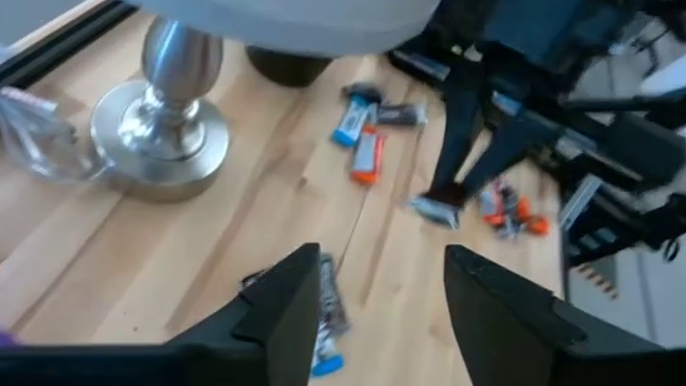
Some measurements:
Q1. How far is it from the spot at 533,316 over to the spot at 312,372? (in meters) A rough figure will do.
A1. 0.36 m

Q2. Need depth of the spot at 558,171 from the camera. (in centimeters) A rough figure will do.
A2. 77 cm

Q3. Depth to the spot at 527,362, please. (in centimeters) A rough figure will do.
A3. 7 cm

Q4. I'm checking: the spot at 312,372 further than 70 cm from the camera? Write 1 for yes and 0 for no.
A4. 0

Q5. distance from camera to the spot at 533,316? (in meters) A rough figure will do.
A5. 0.07 m

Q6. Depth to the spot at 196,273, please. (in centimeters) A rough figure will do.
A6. 38 cm

